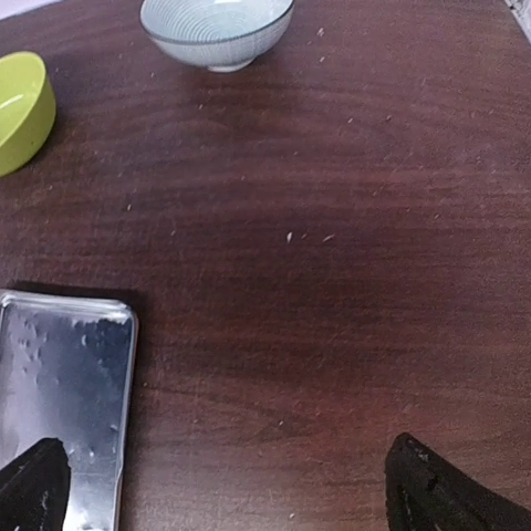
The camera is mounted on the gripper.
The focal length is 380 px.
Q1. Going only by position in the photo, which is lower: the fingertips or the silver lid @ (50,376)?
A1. the fingertips

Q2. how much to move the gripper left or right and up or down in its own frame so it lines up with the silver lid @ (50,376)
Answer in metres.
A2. left by 0.111 metres; down by 0.067 metres

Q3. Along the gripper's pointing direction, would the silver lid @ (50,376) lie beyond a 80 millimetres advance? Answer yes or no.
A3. yes

